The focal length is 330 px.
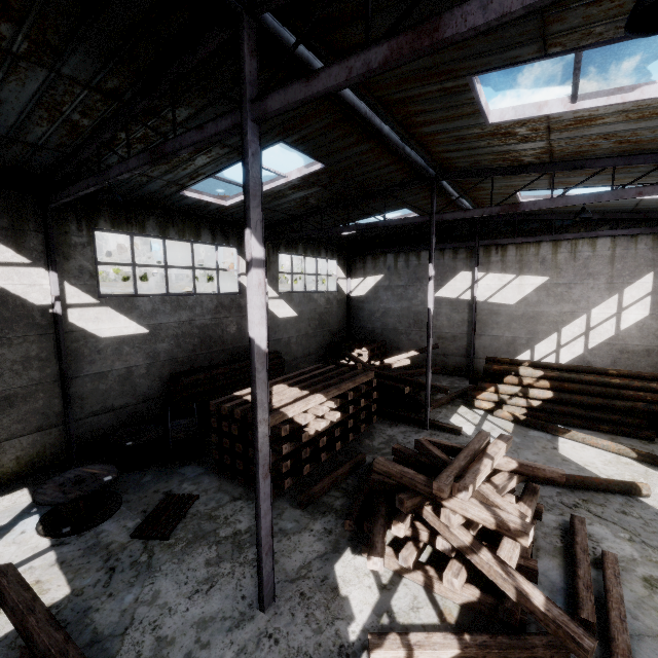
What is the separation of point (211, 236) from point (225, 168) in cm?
475

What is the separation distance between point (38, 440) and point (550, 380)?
55.1 ft

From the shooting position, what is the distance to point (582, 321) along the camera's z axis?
1527 centimetres

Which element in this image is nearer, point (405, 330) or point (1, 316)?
point (1, 316)

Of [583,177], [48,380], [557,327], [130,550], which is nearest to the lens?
[130,550]

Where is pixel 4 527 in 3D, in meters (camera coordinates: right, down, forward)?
(-6.94, 4.26, 7.04)

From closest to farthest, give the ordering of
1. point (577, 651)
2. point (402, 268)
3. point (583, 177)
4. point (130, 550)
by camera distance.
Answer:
point (577, 651), point (130, 550), point (583, 177), point (402, 268)

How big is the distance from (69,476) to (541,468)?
10193mm

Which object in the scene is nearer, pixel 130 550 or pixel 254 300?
pixel 254 300

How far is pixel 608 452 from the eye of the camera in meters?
10.0

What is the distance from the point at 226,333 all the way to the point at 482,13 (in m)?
13.0

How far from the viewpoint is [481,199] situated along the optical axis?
13789 millimetres

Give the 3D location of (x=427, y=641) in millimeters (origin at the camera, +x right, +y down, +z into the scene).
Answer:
(1345, 4275, 4508)

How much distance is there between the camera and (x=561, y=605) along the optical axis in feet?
17.2

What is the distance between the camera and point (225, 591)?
552cm

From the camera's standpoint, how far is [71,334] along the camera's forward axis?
9.53m

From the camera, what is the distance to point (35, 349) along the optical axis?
8.88 metres

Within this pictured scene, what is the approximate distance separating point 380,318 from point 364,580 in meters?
16.3

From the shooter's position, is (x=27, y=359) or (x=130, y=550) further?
(x=27, y=359)

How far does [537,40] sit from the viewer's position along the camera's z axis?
4.57 metres

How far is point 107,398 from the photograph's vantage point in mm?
10414

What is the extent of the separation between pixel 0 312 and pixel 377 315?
17.2 m

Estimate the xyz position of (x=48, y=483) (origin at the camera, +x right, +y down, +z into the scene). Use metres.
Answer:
(-6.26, 3.46, 7.36)
